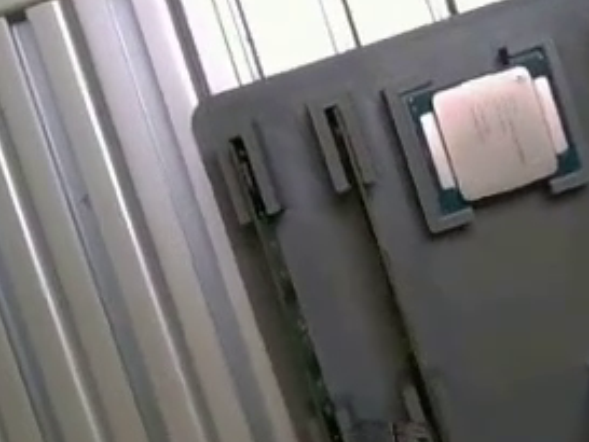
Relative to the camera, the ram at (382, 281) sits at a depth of 32.6 cm.
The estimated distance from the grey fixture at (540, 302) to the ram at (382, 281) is 6.1 cm.
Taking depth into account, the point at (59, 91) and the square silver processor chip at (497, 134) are 17.0 cm apart.
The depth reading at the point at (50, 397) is 34.3 cm.
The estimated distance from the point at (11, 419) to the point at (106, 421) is 3.8 cm.
